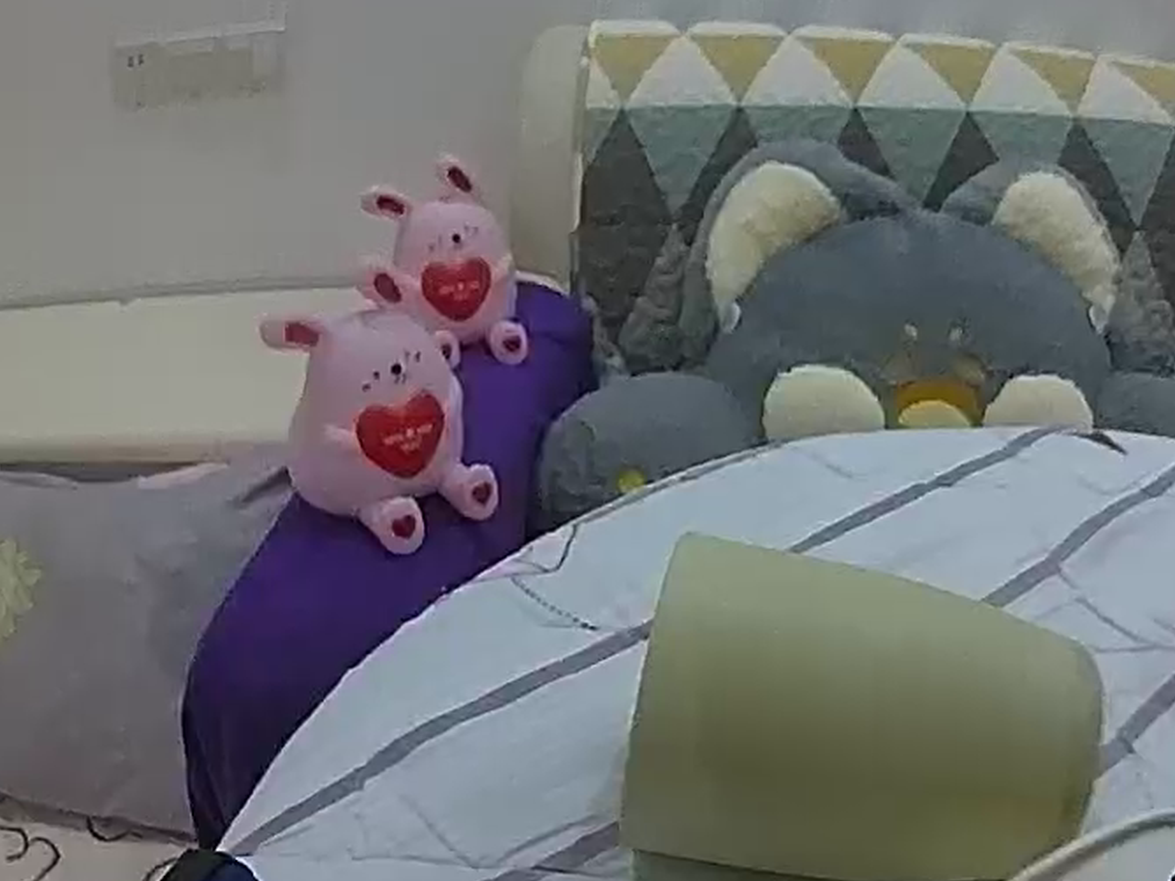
Q: The green cup would vanish from the frame earliest under a pan in which direction, right or left?
a. right b. left
A: b
Q: Would a gripper nudging the green cup straight to the image's vertical midline push it left or right?
a. right b. left
A: b
